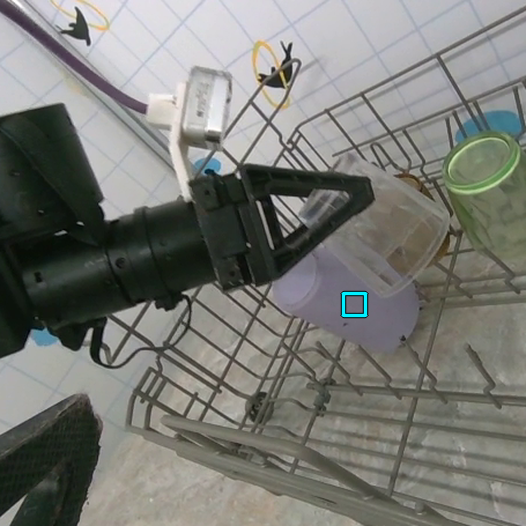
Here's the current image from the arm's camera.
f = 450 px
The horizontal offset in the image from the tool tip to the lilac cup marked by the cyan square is 3.6 centimeters to the right.
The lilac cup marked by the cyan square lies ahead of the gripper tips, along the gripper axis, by 26.3 centimeters.
